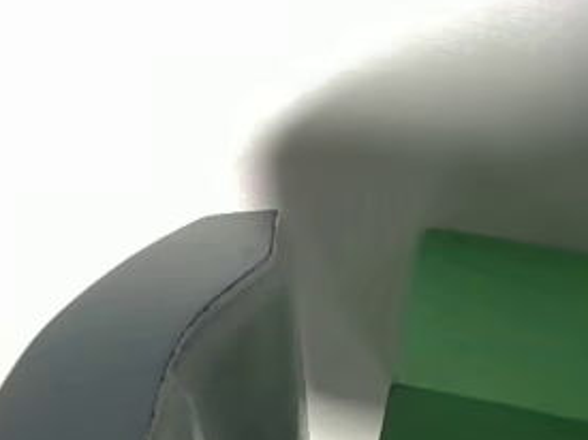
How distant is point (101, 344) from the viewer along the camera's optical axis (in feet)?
0.296

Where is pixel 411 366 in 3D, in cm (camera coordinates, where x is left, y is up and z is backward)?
(-1.7, -2.1, -11.8)

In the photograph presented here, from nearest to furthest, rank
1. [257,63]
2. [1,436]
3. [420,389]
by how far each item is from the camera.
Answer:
[1,436] < [420,389] < [257,63]

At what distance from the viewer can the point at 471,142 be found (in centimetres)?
13.8

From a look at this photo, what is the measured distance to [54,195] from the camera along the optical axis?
164 mm

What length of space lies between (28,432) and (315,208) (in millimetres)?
81

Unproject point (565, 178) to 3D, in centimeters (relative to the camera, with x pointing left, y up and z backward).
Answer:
(-4.4, 0.7, -13.7)

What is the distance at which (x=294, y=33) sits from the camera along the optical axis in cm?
13.5

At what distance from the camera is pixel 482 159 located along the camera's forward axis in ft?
0.455

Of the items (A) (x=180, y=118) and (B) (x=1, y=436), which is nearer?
(B) (x=1, y=436)

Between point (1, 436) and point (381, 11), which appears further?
point (381, 11)

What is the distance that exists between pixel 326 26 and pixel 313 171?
26mm

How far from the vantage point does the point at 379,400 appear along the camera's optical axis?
174mm

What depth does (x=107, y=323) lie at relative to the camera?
3.67 inches

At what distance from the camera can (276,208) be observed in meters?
0.154

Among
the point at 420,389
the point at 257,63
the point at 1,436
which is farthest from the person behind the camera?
the point at 257,63

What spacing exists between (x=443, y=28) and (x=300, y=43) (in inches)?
0.88

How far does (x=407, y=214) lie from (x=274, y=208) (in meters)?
0.024

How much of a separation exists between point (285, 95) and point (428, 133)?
0.96 inches

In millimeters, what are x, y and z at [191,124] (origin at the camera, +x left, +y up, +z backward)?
(18, 16, -148)

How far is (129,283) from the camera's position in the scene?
0.101m

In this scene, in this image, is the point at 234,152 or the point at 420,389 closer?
the point at 420,389
